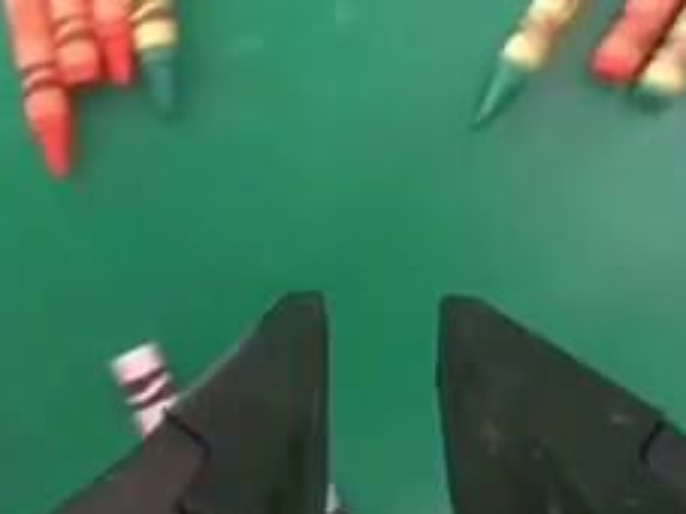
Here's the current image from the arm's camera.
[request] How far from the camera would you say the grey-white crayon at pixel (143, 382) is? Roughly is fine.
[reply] 21 centimetres
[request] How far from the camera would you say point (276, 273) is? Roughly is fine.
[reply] 21 centimetres
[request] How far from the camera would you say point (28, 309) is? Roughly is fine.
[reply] 21 centimetres
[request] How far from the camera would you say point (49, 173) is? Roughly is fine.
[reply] 21 centimetres
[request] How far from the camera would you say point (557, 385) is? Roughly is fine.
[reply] 8 centimetres
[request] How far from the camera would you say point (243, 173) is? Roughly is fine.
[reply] 21 centimetres
